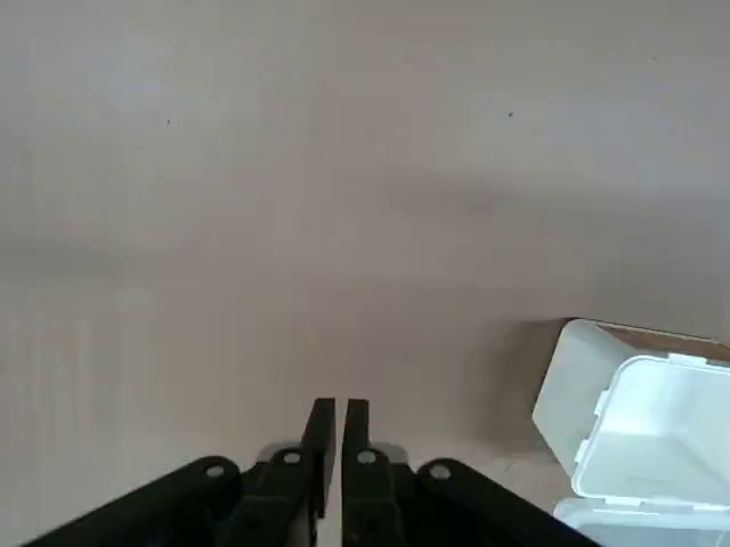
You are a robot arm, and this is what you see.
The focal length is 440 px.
Estimate the distance between the camera and the box at column 633, row 425.
approximately 517 millimetres
Could you work out the distance between the box at column 633, row 425 and the point at column 135, row 89?
approximately 624 millimetres
Depth-wise, the point at column 348, row 310 or the point at column 249, row 41: which comes first?
the point at column 249, row 41
i need the depth for the point at column 341, row 155
approximately 397 millimetres
Quick one: depth of the point at column 104, row 209?
approximately 390 millimetres
Work out how far the point at column 135, row 89 is from the camera's viewpoint.
approximately 364 millimetres
